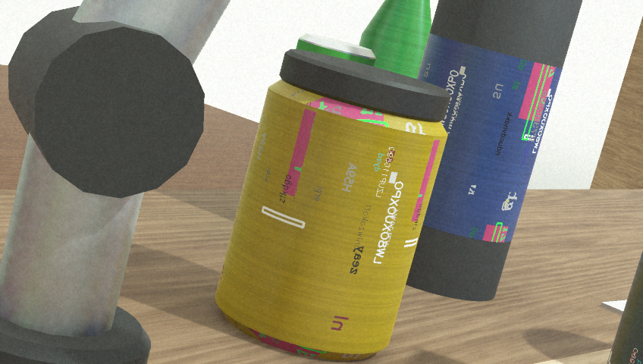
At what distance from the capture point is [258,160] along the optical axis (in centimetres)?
53.4

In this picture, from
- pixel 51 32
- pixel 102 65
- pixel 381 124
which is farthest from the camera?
pixel 381 124

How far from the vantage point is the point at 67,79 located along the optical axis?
1.129ft

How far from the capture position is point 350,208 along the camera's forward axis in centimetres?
51.3

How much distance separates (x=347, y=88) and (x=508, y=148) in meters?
0.221

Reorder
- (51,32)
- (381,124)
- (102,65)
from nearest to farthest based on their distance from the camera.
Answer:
(102,65), (51,32), (381,124)

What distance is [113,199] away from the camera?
36.9 centimetres

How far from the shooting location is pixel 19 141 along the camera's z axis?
162.14 inches

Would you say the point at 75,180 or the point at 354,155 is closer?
the point at 75,180

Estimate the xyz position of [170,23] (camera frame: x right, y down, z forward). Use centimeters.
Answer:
(-4.8, -5.0, 36.1)

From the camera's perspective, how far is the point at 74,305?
1.223ft

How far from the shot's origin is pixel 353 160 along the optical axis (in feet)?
1.668

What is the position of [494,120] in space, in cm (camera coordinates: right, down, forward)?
(10.6, -3.8, 69.5)

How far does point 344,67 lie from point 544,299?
0.324 metres

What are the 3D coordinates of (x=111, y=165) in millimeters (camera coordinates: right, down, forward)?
(-66, -5, 356)

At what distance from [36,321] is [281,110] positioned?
186 mm

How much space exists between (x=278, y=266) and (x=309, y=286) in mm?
17

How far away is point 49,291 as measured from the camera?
37.0 centimetres

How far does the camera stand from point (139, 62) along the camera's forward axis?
351 millimetres

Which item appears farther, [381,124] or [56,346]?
[381,124]

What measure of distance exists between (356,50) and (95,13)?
387mm

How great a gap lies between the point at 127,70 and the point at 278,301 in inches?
7.79
